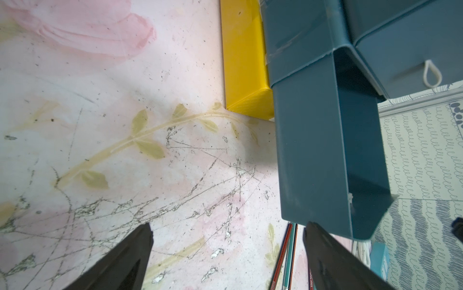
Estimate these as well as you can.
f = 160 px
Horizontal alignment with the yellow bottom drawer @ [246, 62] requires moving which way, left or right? Should be right.
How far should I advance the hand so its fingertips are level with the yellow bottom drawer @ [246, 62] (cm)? Roughly 16.1 centimetres ahead of the tips.
